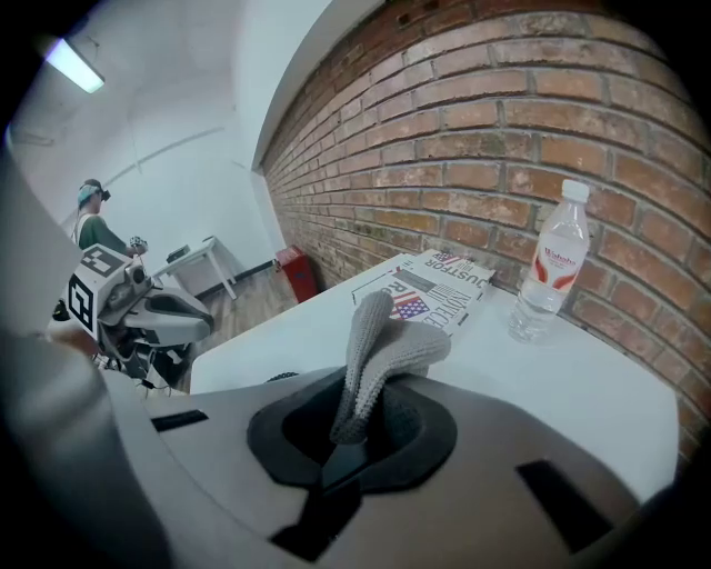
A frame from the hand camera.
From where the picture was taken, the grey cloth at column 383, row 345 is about 9.8 cm away.
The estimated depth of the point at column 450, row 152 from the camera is 26.2 cm.
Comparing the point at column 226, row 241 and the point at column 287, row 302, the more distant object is the point at column 226, row 241.
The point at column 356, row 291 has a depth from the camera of 31.0 cm.
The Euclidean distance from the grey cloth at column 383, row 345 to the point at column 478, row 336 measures 21.9 cm.
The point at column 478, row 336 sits 22.3 cm from the camera.
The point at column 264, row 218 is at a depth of 216.1 cm.
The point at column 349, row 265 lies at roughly 86.9 cm from the camera.
